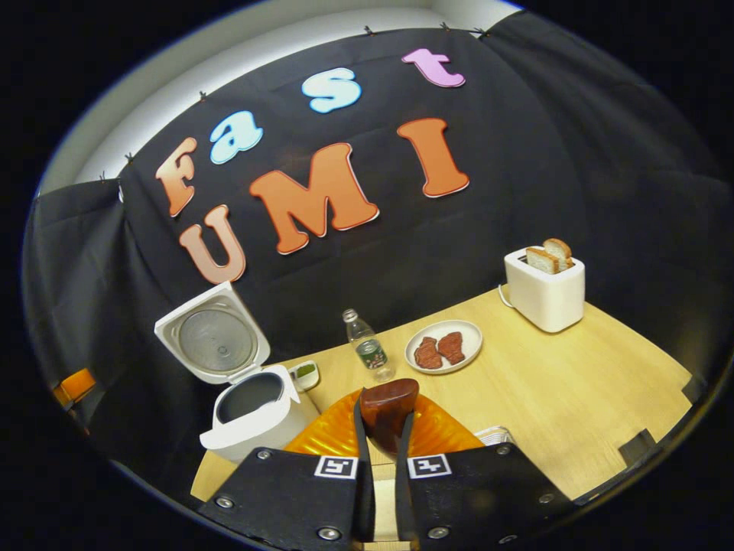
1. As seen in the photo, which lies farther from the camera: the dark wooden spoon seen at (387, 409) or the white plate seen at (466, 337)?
the white plate
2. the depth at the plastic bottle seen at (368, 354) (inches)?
21.6 in
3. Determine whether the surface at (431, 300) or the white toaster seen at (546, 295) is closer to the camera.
the white toaster seen at (546, 295)
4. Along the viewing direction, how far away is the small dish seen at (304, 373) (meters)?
0.726 m
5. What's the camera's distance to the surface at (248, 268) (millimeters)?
849 mm
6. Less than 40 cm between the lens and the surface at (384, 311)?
no
